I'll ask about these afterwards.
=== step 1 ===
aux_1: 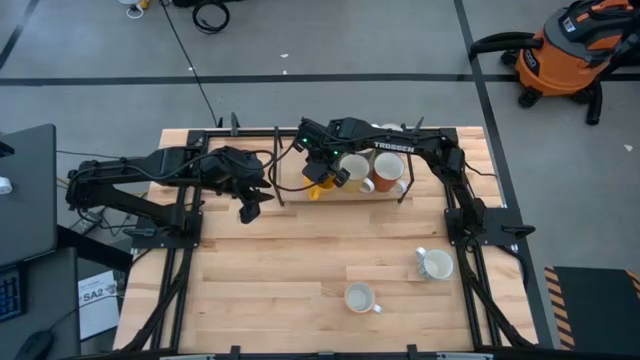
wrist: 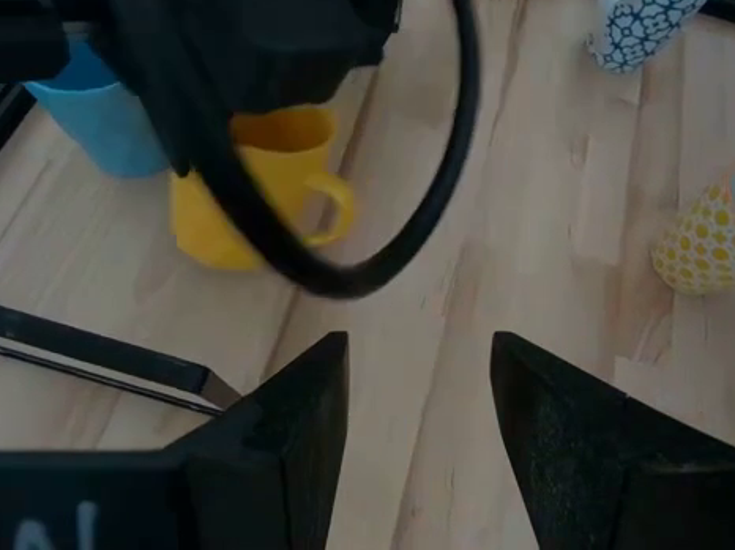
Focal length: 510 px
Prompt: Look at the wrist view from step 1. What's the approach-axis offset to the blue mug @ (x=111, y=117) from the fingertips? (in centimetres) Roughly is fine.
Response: 22

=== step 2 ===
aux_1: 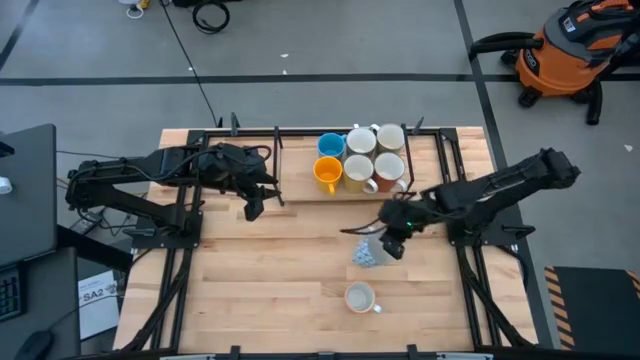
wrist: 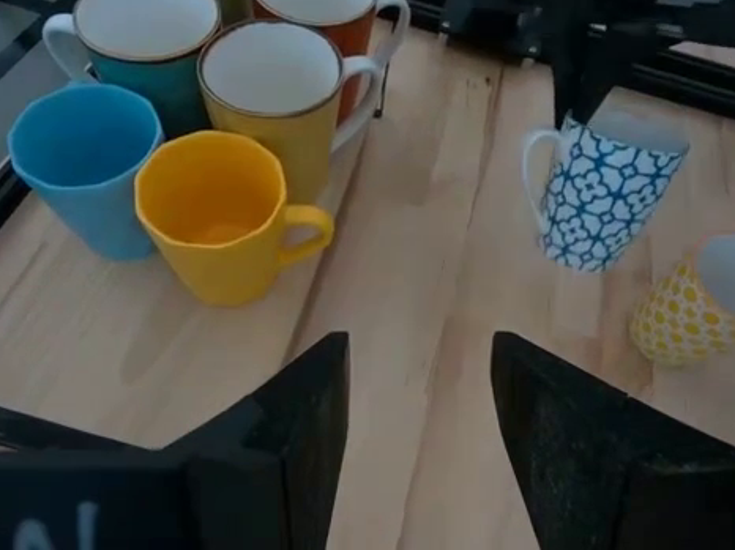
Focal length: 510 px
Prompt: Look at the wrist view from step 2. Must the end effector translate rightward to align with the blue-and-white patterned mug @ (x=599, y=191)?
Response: yep

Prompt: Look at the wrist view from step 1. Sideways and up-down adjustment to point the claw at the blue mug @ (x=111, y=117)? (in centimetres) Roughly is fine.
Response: left: 17; up: 4

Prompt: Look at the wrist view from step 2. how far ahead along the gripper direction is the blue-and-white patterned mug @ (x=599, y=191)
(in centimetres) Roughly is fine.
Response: 28

